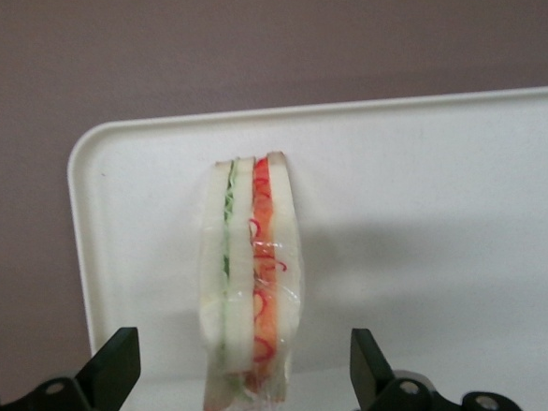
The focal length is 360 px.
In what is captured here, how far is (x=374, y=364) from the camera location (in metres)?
0.116

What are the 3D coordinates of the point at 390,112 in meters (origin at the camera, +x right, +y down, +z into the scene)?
(0.078, -0.062, 0.246)

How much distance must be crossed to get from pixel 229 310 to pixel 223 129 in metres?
0.128

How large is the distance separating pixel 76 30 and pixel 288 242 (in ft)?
0.661

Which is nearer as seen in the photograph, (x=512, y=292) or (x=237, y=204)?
(x=237, y=204)

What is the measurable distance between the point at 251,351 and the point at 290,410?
130mm

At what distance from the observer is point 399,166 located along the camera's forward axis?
248 millimetres

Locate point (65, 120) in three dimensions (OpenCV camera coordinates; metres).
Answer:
(-0.140, -0.057, 0.245)

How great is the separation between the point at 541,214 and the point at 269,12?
0.232 m

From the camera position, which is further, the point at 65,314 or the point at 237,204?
the point at 65,314

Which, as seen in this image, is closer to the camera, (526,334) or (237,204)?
(237,204)

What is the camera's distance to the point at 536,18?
0.243m

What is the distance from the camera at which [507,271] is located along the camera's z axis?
0.830ft

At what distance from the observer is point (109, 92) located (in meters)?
0.244

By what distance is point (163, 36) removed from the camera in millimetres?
242

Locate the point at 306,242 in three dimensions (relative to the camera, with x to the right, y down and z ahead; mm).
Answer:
(22, 26, 250)

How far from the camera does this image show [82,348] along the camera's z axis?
25.5 cm

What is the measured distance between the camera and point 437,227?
9.87 inches

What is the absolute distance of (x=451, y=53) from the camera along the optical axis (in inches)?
9.61

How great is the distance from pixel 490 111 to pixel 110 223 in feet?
0.882

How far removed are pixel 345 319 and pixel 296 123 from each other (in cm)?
14.0
